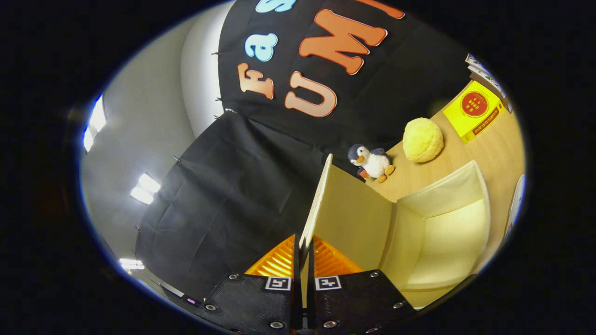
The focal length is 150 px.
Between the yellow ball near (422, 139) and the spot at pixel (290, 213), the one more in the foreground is the yellow ball near (422, 139).
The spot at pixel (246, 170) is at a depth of 1.03 m.
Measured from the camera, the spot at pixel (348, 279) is 0.06 m away.
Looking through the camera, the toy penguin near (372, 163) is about 0.62 m away.
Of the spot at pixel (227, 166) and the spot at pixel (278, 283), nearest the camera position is the spot at pixel (278, 283).
